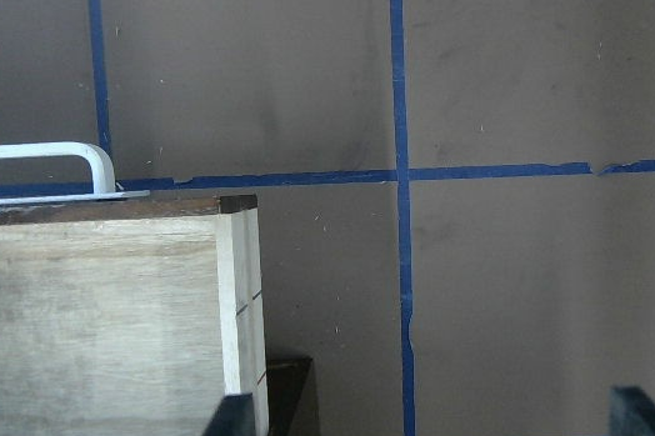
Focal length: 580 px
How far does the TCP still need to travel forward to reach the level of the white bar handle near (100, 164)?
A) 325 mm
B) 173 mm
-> B
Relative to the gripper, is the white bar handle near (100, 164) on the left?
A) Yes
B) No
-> A
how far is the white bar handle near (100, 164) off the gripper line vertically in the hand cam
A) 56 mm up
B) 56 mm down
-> A
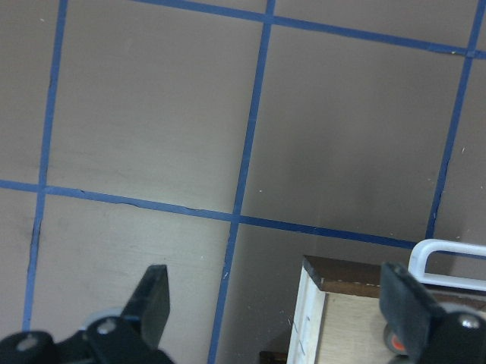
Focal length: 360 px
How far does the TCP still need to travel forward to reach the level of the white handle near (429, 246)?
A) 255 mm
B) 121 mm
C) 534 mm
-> B
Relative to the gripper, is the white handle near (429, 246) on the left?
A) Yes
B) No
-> B
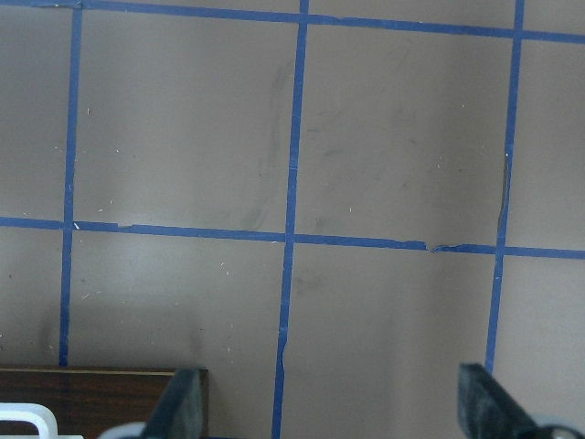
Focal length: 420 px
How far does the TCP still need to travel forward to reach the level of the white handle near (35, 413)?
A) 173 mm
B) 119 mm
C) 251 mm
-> A
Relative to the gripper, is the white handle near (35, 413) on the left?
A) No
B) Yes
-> B
